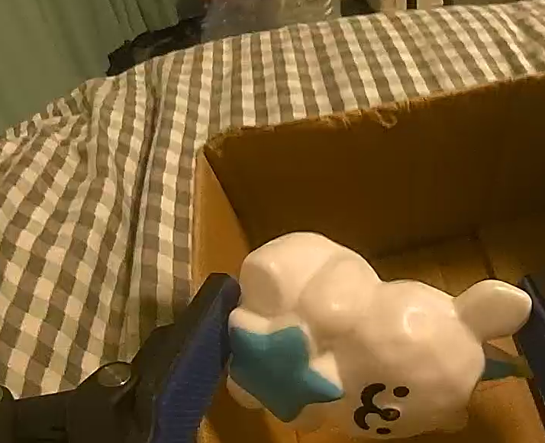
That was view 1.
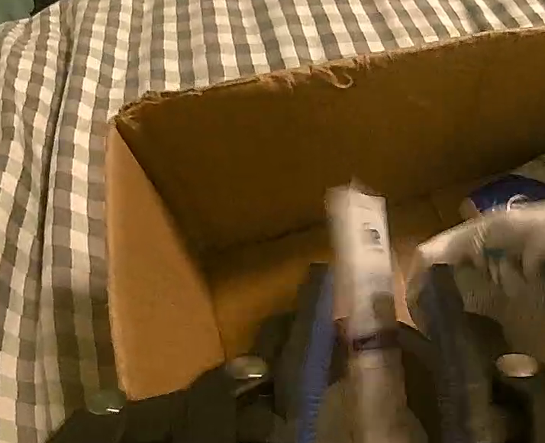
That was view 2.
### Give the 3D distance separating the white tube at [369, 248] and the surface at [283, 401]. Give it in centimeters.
7.4

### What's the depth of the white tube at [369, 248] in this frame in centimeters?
14.5

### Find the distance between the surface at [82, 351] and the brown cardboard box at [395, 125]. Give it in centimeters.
15.8

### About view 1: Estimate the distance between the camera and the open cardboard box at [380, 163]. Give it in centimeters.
19.1

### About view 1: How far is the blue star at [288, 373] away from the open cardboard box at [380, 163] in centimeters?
11.5

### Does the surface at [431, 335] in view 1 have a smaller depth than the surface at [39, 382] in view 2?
yes

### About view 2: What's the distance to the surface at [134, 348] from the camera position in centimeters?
10.8

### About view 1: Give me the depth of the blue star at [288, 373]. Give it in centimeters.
10.0

